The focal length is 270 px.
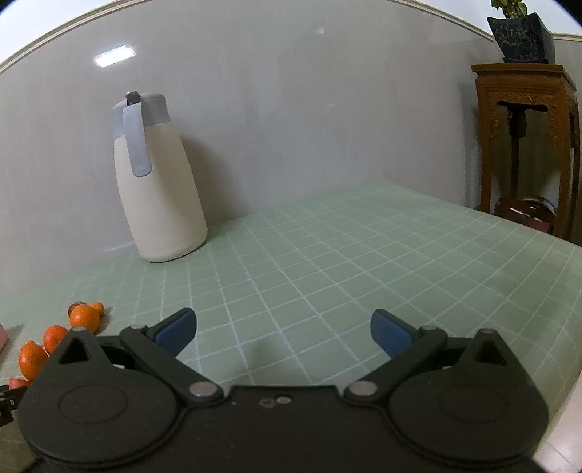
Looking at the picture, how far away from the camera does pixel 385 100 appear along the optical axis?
1.854 ft

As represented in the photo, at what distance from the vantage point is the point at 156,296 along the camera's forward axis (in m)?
0.312

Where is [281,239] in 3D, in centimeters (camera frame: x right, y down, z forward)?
(-0.3, -1.0, 40.1)

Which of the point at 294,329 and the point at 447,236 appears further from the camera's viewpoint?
the point at 447,236

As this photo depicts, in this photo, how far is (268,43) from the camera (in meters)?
0.445

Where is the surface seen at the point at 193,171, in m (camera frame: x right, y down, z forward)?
(-0.175, -0.147, 0.493)

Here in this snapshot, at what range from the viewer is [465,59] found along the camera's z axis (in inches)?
23.28

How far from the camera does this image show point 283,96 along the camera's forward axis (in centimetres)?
49.5

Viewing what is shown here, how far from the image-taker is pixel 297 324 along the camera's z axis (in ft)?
0.748

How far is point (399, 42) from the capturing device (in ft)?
1.701

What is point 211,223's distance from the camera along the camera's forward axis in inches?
21.11

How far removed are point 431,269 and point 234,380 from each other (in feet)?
0.723

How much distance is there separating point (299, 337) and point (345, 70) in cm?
57.5

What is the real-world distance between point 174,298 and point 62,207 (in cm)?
38.0

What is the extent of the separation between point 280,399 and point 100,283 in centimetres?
43.7

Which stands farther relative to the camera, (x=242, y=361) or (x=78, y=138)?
(x=78, y=138)

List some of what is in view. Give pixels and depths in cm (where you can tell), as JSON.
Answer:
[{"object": "oranges", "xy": [84, 316], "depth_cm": 23.8}, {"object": "wooden stand", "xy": [524, 97]}]

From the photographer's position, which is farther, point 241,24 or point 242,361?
point 241,24
